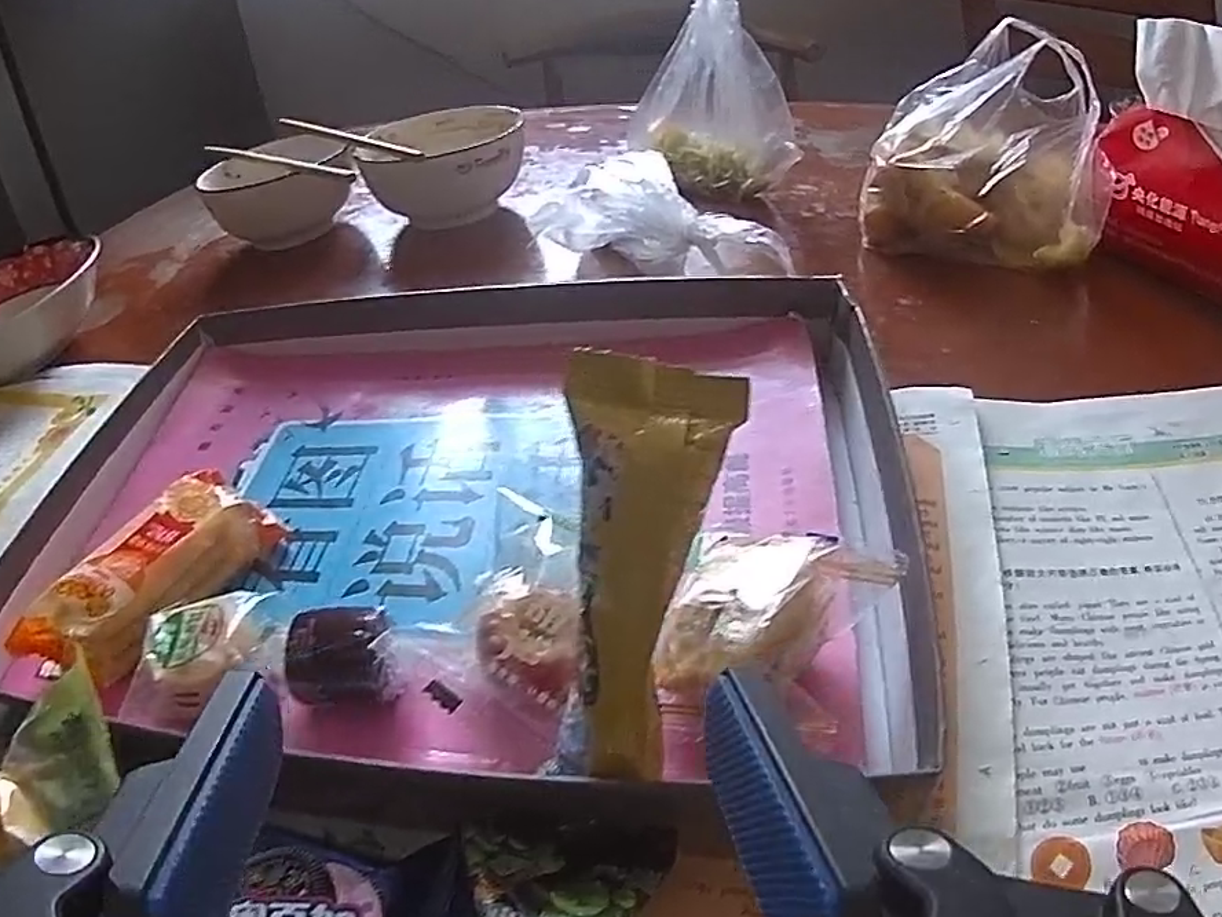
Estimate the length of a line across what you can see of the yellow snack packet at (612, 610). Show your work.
Physical size ≈ 9.1 cm
Edges: (580, 773), (662, 366)
Size in the image = sqrt((662 - 580)^2 + (773 - 366)^2) = 415 px
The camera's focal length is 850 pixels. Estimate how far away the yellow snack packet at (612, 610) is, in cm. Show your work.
Depth = focal length * physical size / size in the image = 850 * 9.1 / 415 = 18.6 cm
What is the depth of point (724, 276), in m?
0.334
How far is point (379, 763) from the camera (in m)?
0.185
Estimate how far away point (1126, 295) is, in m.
0.348
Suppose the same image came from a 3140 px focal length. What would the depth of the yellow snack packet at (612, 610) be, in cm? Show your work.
Depth = focal length * physical size / size in the image = 3140 * 9.1 / 415 = 68.9 cm
